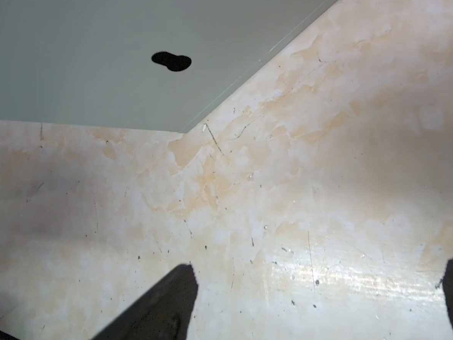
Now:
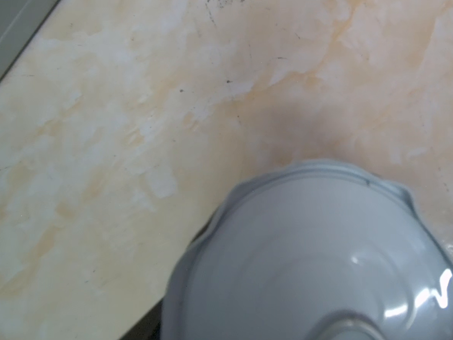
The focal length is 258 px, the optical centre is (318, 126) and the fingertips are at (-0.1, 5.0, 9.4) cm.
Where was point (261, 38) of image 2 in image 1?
out of view
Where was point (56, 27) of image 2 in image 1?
out of view
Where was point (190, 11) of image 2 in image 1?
out of view
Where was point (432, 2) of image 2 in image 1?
out of view
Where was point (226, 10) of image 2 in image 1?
out of view
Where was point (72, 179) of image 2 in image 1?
[366, 88]
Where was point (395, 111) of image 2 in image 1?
out of view
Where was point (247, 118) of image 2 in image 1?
out of view
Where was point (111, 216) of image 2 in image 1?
[385, 125]
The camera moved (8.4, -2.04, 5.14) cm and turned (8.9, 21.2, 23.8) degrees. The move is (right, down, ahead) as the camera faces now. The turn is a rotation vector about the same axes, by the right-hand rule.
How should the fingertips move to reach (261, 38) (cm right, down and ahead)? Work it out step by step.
In image 1: out of view, so can't triangulate
Depth by eye ≈ 13.4 cm
Right of the camera ≈ -3.0 cm
Down from the camera ≈ -4.3 cm
From the fingertips = (right, down, depth) - fingertips = (-3.0, -4.3, 13.4) - (-0.1, 5.0, 9.4) = (-2.9, -9.3, 4.0) cm
Between the fingers? no
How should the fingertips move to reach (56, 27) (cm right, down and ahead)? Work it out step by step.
In image 1: out of view, so can't triangulate
Depth by eye ≈ 14.1 cm
Right of the camera ≈ -14.4 cm
Down from the camera ≈ -5.1 cm
From the fingertips = (right, down, depth) - fingertips = (-14.4, -5.1, 14.1) - (-0.1, 5.0, 9.4) = (-14.3, -10.1, 4.7) cm
Between the fingers? no
